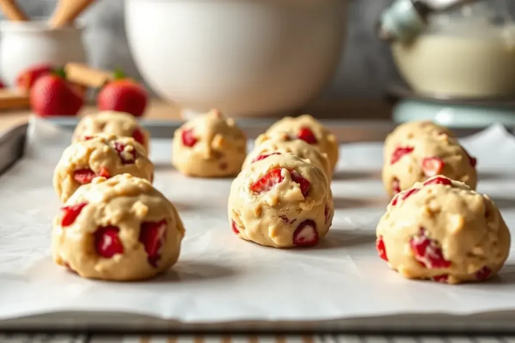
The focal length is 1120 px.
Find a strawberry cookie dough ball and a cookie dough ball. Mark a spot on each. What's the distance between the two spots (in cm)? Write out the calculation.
Strawberry cookie dough ball: pixel (116, 230), depth ~ 40.9 cm
Cookie dough ball: pixel (443, 233), depth ~ 41.0 cm
Offset across the image ~ 11.9 cm
Depth offset = 41.0 - 40.9 = 0.1 cm
Straight-line distance = sqrt(offset across the image**2 + depth offset**2) = sqrt(11.9**2 + 0.1**2) = 11.9 cm
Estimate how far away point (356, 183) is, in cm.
54.3
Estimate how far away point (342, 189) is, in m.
0.530
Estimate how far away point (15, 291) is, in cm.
39.6
